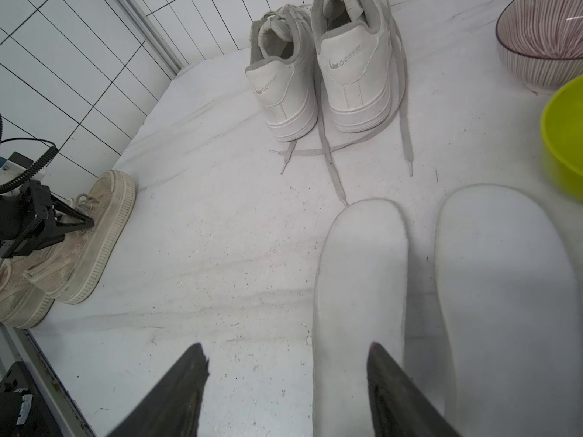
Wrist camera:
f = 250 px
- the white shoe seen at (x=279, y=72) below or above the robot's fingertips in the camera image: above
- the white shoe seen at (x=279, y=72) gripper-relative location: left 11 mm, up 99 mm, forward 279 mm
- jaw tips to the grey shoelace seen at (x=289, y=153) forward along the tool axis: 308 mm
